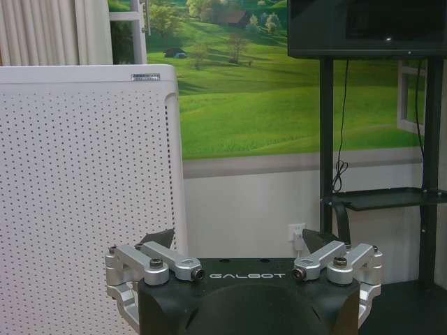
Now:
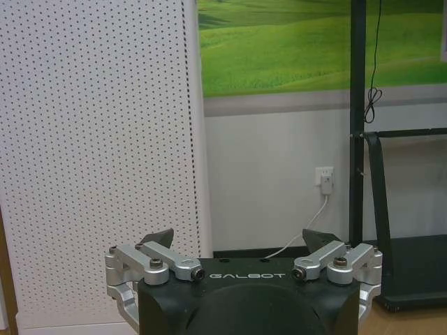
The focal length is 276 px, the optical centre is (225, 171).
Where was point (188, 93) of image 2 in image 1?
[170, 195]
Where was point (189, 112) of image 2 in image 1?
[172, 213]
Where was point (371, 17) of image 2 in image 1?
[337, 88]
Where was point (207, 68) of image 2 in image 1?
[186, 133]
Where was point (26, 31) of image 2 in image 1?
[6, 139]
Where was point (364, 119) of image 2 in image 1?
[332, 187]
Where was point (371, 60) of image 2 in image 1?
[338, 126]
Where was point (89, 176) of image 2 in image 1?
[70, 276]
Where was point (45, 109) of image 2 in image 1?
[24, 213]
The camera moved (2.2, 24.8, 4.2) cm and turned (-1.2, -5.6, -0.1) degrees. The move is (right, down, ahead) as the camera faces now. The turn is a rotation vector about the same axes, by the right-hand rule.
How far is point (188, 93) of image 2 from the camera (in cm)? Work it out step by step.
Match in image 1: (170, 195)
Lens distortion: small
Without the rotation = (170, 195) rotated by (1.2, 5.6, 0.1) degrees = (198, 189)
Disparity in y = 189 - 93 = 96 px
Pixels from centre = 189 - 171 = 18 px
Depth = (focal length × move down - pixels from centre × move ahead) / disparity = (276 × 24.8 - 18 × 4.2) / 96 = (6844.8 - 75.6) / 96 = 6769.2 / 96 = 70.5 cm
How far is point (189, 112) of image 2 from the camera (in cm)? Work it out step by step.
Match in image 1: (172, 213)
Lens distortion: small
Without the rotation = (172, 213) rotated by (1.2, 5.6, 0.1) degrees = (200, 206)
Disparity in y = 206 - 112 = 94 px
Pixels from centre = 206 - 171 = 35 px
Depth = (focal length × move down - pixels from centre × move ahead) / disparity = (276 × 24.8 - 35 × 4.2) / 94 = (6844.8 - 147) / 94 = 6697.8 / 94 = 71.3 cm
